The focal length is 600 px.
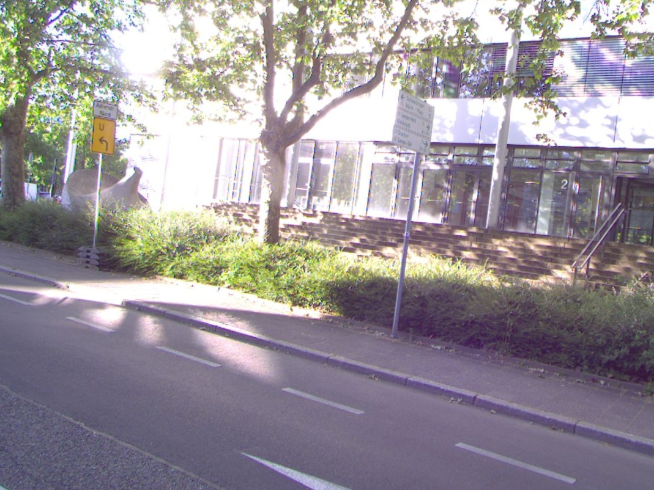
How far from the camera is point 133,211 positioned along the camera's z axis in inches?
660

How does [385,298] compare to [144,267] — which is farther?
[144,267]

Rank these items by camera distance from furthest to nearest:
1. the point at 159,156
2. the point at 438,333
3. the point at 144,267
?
the point at 159,156
the point at 144,267
the point at 438,333

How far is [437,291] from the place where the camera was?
31.0 feet

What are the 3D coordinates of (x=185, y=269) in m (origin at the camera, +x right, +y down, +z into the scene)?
(-2.80, 0.47, 12.53)

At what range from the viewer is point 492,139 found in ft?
72.6

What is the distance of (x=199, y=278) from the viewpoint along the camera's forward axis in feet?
40.3

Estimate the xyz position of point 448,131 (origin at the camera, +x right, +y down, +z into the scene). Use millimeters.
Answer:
(4777, -4309, 23217)

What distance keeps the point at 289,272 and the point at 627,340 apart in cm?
601

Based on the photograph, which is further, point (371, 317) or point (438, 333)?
point (371, 317)

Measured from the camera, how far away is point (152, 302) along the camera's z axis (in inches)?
409

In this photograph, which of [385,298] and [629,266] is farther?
[629,266]

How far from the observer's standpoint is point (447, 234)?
58.8 feet

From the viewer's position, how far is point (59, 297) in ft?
33.9

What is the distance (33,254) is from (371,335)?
10.2 m

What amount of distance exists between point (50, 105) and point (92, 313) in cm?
1303

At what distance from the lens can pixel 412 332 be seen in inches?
362

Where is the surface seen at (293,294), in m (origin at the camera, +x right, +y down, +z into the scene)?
(-0.57, 0.85, 10.80)

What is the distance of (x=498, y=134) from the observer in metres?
17.9

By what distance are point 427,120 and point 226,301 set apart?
472 centimetres

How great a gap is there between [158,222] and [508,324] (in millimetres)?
8263

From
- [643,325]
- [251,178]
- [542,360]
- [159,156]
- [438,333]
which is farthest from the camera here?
[159,156]

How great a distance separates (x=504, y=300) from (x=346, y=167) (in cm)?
2833
